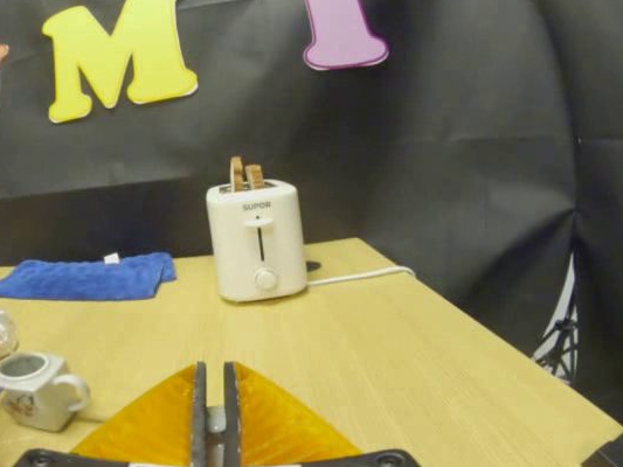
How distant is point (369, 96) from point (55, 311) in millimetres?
681

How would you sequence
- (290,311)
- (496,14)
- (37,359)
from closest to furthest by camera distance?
(37,359) → (290,311) → (496,14)

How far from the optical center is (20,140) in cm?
67.7

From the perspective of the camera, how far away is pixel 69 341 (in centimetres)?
37.8

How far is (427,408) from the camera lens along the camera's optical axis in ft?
0.845

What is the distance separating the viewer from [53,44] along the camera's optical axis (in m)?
0.642

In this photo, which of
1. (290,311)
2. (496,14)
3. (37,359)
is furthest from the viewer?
(496,14)

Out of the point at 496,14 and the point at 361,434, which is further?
the point at 496,14

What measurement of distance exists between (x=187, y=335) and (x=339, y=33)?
62.4cm

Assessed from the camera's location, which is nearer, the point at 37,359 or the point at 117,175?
the point at 37,359

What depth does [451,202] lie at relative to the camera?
71.9 cm

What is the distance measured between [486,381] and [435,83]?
1.941 feet

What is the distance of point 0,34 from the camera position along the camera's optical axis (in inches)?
24.71

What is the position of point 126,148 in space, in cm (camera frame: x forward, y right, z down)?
(69.5, -36.5, -19.9)

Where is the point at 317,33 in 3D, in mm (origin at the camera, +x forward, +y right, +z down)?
(625, 34, -414)

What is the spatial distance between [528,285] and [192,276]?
26.77 inches

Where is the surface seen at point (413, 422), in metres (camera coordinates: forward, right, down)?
(0.243, 0.084, 0.152)

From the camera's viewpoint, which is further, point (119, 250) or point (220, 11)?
point (119, 250)

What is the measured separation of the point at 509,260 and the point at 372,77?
1.567ft

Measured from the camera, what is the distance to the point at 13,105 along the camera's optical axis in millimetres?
660

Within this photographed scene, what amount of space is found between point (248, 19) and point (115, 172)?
1.466ft

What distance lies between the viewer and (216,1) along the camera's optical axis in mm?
628

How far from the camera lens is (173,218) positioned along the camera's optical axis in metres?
0.738
